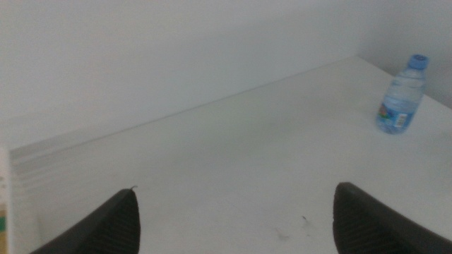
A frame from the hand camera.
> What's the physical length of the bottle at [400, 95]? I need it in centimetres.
16.2 cm.
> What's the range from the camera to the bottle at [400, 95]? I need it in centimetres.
59.4 cm.
